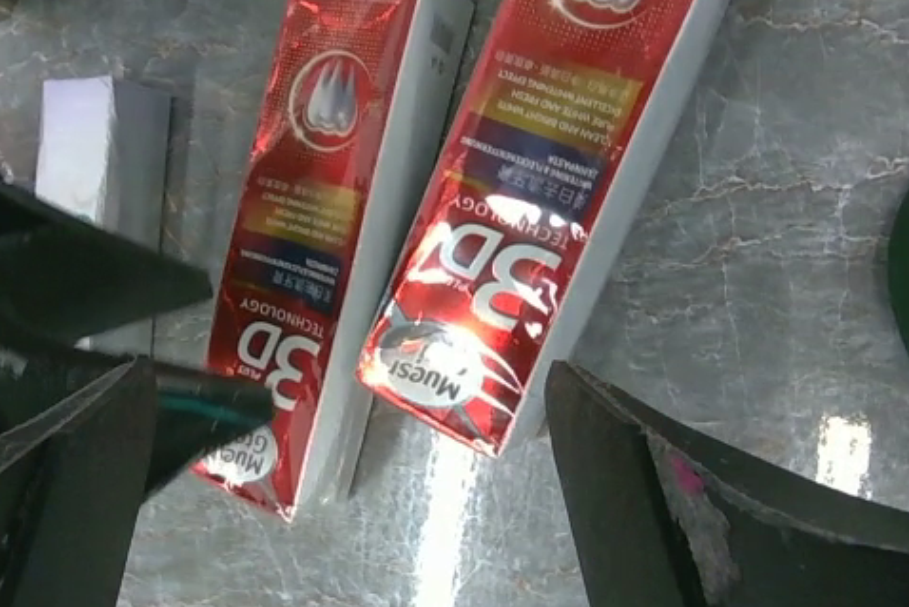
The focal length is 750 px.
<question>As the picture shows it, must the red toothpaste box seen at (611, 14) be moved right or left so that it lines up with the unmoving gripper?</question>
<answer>left</answer>
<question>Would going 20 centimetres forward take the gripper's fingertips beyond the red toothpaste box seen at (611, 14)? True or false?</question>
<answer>true</answer>
